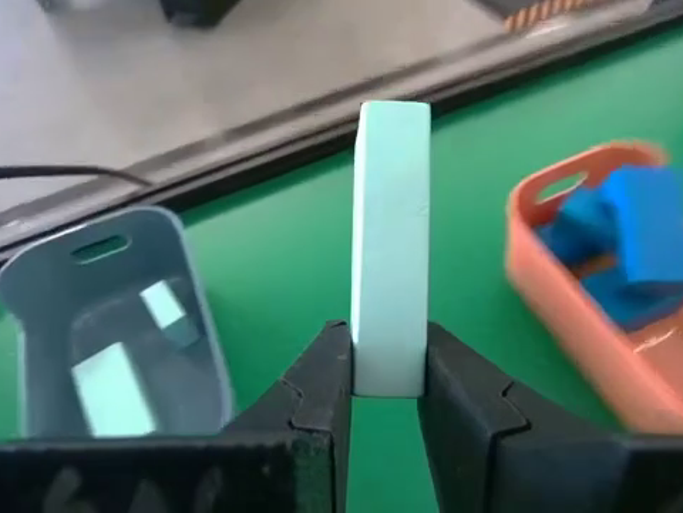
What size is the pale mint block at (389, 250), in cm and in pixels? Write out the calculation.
Real size ≈ 6.2 cm
Edge pixels: (388, 396), (392, 101)
Apparent size = √((392 - 388)² + (396 - 101)²) = 295 px
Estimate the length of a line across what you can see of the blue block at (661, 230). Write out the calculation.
Real size ≈ 6.1 cm
Edge pixels: (645, 168), (676, 289)
Apparent size = √((676 - 645)² + (289 - 168)²) = 125 px
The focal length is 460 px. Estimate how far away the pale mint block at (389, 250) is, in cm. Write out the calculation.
Depth = focal length · real size / apparent size = 460 · 6.2 / 295 = 9.7 cm
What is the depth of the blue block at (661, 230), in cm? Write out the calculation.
Depth = focal length · real size / apparent size = 460 · 6.1 / 125 = 22.4 cm
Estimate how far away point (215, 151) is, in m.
1.629
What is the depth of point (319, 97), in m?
1.755
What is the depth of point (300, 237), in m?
0.316
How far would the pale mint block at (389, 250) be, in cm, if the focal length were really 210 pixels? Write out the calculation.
Depth = focal length · real size / apparent size = 210 · 6.2 / 295 = 4.4 cm
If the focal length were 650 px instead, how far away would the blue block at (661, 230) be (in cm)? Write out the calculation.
Depth = focal length · real size / apparent size = 650 · 6.1 / 125 = 31.7 cm
